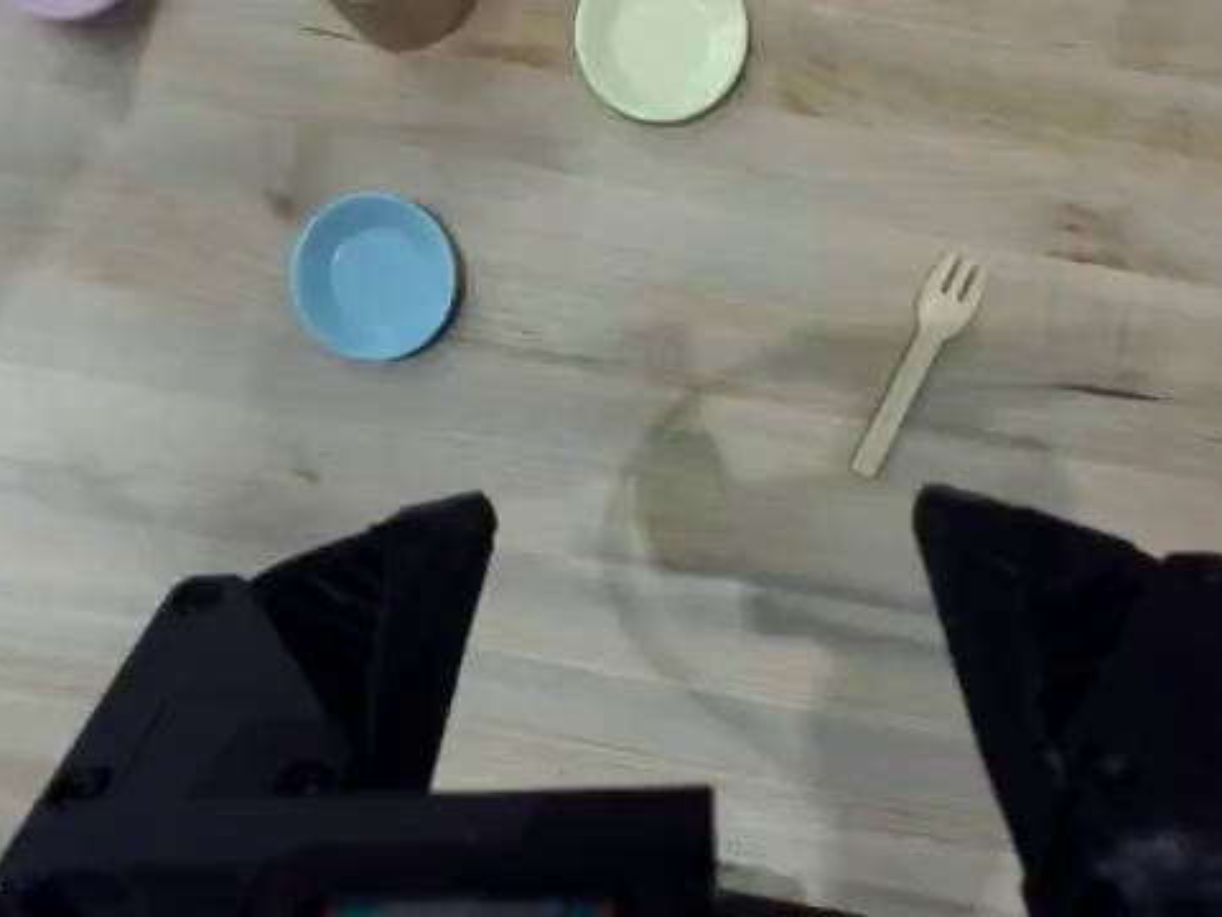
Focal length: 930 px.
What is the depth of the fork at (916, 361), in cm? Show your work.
Real size ≈ 11.4 cm
Edge pixels: (860, 475), (968, 259)
Size in pixels = sqrt((968 - 860)^2 + (475 - 259)^2) = 241 px
Depth = focal length * real size / size in pixels = 930 * 11.4 / 241 = 44.0 cm
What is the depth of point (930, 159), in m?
0.437
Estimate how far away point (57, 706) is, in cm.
46.7
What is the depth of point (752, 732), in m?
0.458
